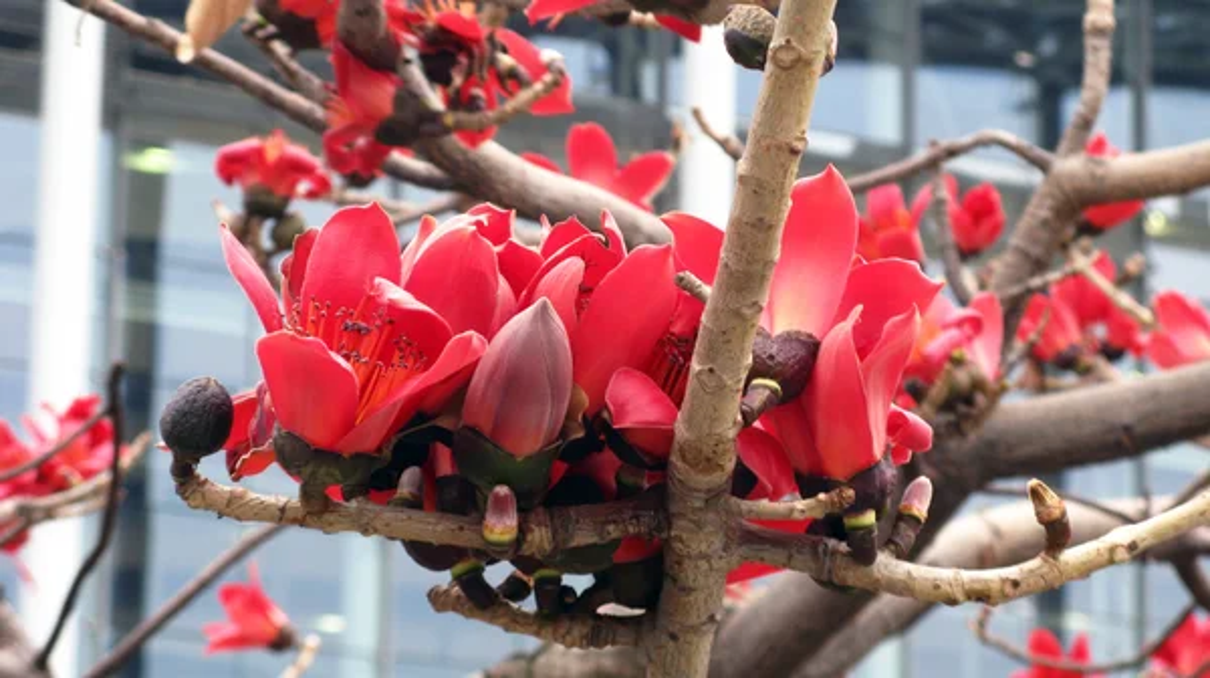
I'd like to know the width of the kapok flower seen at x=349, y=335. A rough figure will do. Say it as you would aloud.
eight centimetres
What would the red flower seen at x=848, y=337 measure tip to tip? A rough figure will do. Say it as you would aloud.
eleven centimetres
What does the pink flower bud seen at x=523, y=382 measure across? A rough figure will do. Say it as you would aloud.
three centimetres
